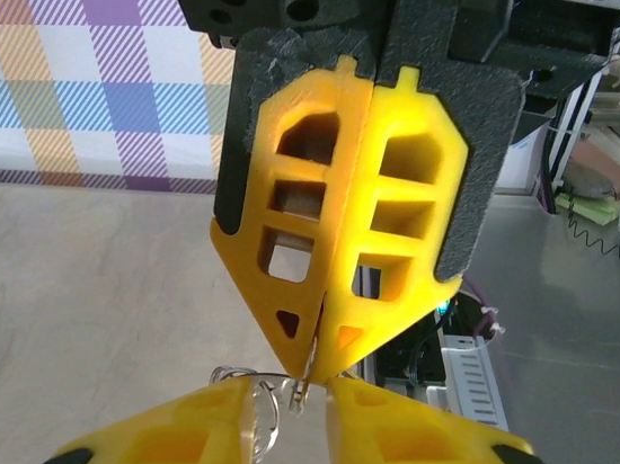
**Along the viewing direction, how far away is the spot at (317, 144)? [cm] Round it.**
Estimated at 9 cm.

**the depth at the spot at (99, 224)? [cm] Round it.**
Maybe 67 cm.

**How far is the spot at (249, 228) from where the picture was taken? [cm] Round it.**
Somewhere near 8 cm.

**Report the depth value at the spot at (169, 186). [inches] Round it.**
Close to 33 in.

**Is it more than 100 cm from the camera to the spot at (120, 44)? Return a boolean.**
False

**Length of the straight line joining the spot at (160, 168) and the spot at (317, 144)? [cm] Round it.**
That's roughly 78 cm.

